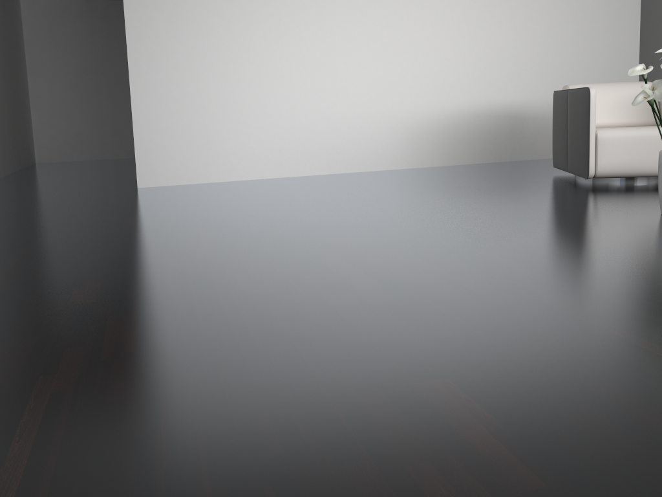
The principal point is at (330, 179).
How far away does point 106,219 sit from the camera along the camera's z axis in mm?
3239

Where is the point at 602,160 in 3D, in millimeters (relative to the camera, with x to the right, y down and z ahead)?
(1787, -127, 3741)

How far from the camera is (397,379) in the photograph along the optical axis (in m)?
1.18

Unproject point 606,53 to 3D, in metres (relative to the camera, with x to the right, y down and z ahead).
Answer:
(2.90, -1.33, 5.99)

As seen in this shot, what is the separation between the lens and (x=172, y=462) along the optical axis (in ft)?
3.02

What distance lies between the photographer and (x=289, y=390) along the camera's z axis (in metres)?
1.15

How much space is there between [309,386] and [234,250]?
127 centimetres

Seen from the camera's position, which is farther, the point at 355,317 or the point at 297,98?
the point at 297,98

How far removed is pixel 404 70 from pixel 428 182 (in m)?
1.41

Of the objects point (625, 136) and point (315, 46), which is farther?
point (315, 46)

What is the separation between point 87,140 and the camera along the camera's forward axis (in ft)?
26.9

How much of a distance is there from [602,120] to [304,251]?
2975 mm

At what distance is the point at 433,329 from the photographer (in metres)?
1.44

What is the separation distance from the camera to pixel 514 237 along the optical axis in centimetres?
240

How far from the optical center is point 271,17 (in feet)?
16.0

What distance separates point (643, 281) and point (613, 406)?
85 cm

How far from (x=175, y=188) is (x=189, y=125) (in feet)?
1.86

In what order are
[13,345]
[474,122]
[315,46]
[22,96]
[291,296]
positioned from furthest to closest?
[22,96]
[474,122]
[315,46]
[291,296]
[13,345]

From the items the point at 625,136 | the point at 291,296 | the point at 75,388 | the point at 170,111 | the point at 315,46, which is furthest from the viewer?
the point at 315,46

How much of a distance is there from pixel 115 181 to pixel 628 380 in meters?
4.86

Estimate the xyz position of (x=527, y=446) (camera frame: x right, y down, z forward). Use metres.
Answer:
(0.32, 0.43, 0.93)

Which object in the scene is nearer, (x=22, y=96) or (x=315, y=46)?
(x=315, y=46)

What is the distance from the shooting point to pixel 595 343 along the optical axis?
4.32 feet
